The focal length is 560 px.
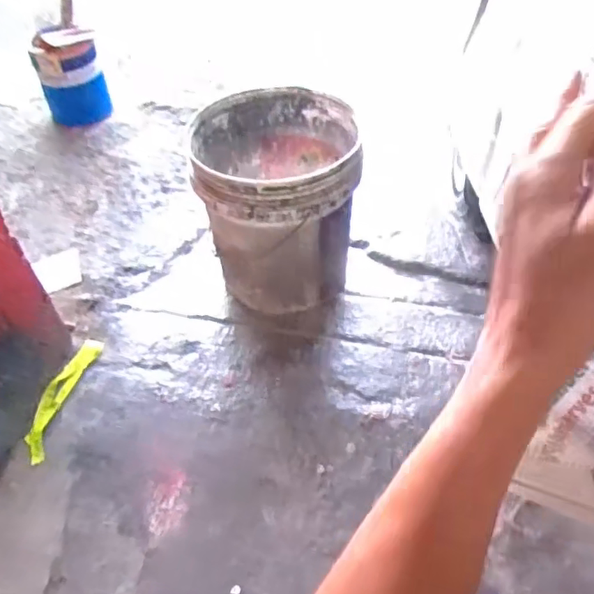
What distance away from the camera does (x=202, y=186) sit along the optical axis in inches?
33.82

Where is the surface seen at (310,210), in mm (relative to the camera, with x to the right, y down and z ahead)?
(21, -132, 851)

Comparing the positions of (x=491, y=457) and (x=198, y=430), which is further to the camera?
(x=198, y=430)

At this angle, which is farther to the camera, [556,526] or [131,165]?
[131,165]

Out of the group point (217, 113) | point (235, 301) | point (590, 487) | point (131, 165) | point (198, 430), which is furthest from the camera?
point (131, 165)

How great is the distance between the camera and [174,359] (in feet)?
3.167

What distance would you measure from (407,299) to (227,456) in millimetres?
444

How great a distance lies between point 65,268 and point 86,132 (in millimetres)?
441

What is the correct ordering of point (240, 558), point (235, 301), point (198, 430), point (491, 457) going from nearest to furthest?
point (491, 457)
point (240, 558)
point (198, 430)
point (235, 301)

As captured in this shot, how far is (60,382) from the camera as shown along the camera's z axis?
0.911 m

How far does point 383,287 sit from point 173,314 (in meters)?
0.404

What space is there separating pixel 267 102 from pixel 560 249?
0.832m

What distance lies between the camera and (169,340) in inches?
39.29

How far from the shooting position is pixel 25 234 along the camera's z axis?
3.837ft

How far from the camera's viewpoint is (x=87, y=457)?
2.745 ft

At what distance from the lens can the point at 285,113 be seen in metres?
1.011

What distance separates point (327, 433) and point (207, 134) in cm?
55.0

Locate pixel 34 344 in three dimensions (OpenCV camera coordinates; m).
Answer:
(-0.397, 0.072, 0.847)

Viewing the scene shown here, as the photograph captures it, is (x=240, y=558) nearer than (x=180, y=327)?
Yes

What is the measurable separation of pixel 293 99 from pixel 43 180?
63.5 cm

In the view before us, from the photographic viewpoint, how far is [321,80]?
4.869 ft

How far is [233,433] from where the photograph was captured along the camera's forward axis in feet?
2.846

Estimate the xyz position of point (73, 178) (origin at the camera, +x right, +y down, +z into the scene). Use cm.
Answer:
(-50.9, -26.9, 127.6)
